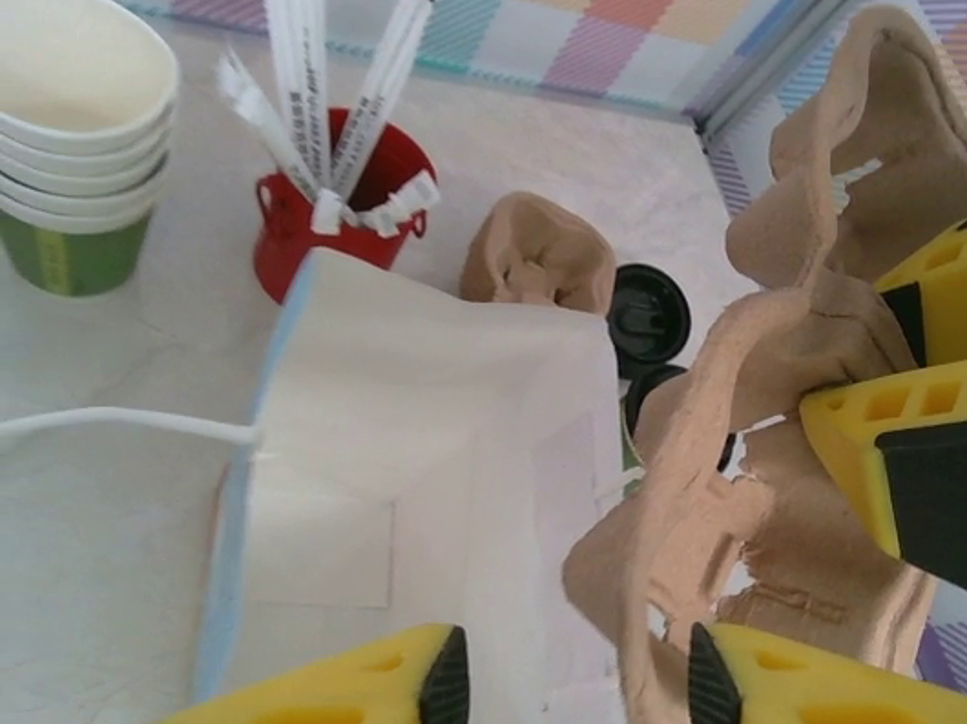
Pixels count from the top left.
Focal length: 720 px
the white paper bag at (x=438, y=424) approach depth from the jaw tips ... 24 cm
